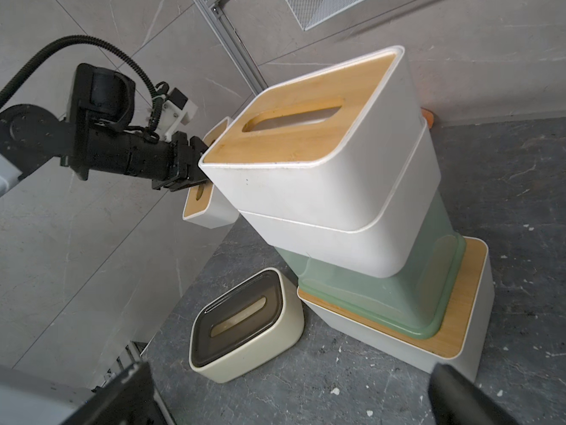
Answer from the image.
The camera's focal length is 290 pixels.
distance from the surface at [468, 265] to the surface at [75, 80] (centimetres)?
Approximately 48.9 centimetres.

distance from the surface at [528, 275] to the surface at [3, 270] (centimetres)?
Approximately 87.6 centimetres.

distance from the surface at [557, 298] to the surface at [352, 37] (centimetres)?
Approximately 54.2 centimetres.

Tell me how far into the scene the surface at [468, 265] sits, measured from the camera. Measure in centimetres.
The camera is 29.4 centimetres from the surface at [468, 265].

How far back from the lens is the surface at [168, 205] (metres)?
Looks like 0.759 metres.

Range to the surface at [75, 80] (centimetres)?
Approximately 35.2 centimetres.

